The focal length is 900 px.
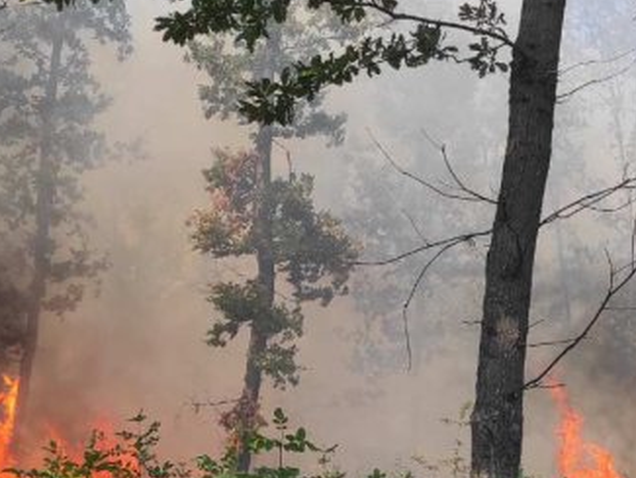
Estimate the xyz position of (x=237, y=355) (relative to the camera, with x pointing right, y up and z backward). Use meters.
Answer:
(-3.94, -5.73, -43.93)

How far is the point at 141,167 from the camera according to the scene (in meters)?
47.2

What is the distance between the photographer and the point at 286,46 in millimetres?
31984

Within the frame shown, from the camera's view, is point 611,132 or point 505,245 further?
point 611,132

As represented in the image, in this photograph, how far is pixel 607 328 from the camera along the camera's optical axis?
137ft

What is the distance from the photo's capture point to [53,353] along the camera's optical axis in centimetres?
3671

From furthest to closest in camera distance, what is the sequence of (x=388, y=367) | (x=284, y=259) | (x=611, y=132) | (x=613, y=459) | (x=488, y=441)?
1. (x=611, y=132)
2. (x=388, y=367)
3. (x=613, y=459)
4. (x=284, y=259)
5. (x=488, y=441)

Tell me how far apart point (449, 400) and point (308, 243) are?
21.4 metres

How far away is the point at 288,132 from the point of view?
3077cm

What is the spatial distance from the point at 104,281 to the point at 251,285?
1855 centimetres

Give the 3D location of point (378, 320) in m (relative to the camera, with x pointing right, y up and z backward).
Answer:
(3.22, -4.34, -47.80)

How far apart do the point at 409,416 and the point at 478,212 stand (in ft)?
45.1

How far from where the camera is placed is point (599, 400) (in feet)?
131

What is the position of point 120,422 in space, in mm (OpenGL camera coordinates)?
(-7870, -7297, -35559)

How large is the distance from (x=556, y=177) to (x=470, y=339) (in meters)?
14.6

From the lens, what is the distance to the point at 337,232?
30.6 metres

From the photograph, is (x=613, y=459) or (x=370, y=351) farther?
(x=370, y=351)

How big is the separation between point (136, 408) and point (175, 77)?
21117 millimetres

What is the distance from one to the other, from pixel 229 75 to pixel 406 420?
24393 millimetres

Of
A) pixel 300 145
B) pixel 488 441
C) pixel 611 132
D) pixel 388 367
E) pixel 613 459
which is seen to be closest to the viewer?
pixel 488 441

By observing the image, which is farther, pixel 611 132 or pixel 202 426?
pixel 611 132

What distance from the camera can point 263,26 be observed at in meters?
6.89
